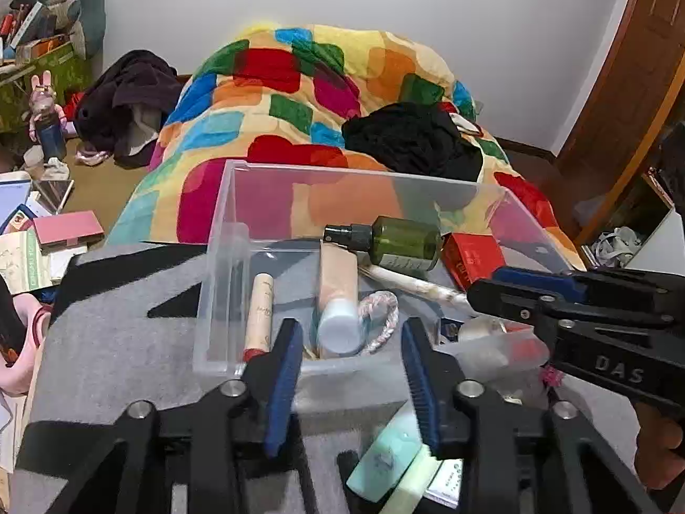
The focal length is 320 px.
The true width of the green bottle is 39 millimetres.
The actual length of the green bottle is close to 94 millimetres.
Between the white cap and the red box near (471, 256), the one that comes first in depth is the white cap.
The scene depth at the green bottle is 255 millimetres.
Straight-line distance, the green bottle near (395, 244) to the patchwork quilt near (293, 85): 567 millimetres.
